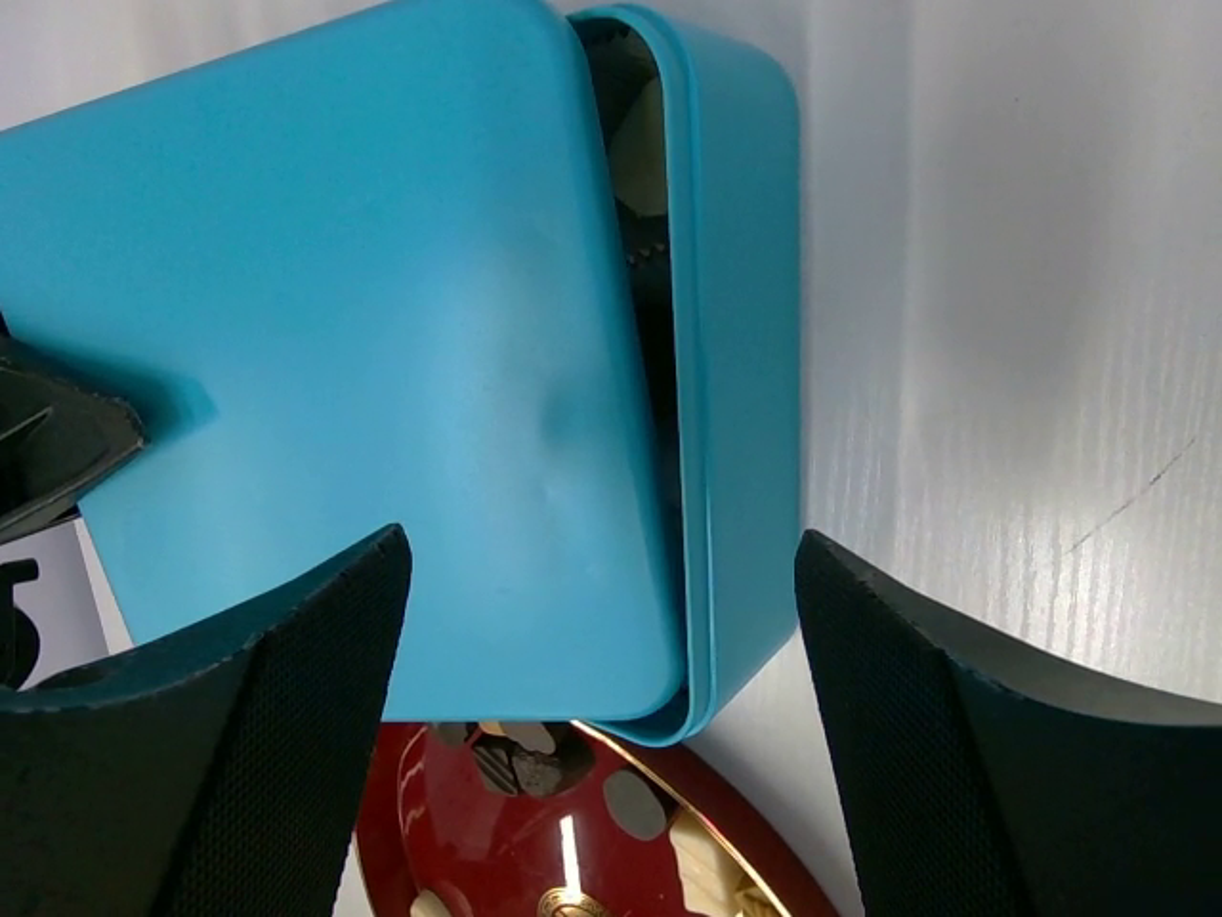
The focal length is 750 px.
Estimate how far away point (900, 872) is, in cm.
9.6
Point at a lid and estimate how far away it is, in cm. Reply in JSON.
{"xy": [382, 325], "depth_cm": 17.8}
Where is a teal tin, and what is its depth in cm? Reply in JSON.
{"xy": [736, 383], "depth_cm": 18.1}
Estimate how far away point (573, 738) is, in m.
0.295
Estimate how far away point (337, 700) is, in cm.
11.0
